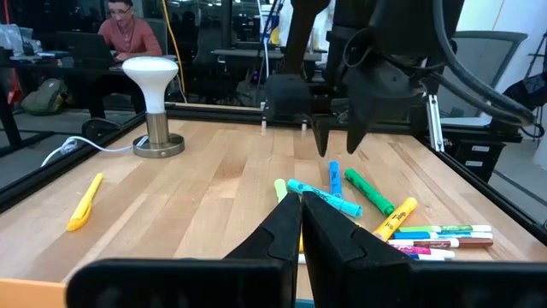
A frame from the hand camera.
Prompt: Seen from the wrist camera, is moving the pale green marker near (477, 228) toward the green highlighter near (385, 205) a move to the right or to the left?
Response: Left

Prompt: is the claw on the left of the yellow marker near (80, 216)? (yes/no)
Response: No

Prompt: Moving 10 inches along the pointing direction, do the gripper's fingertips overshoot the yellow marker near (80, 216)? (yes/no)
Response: Yes

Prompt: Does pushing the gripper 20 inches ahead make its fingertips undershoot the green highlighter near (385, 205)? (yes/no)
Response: No

